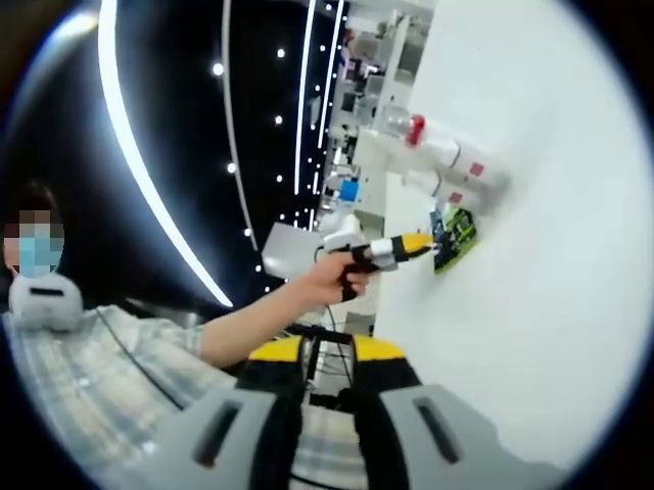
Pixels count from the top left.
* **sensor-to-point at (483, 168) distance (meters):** 0.176
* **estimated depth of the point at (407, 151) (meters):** 0.232
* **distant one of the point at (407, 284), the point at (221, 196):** point at (221, 196)
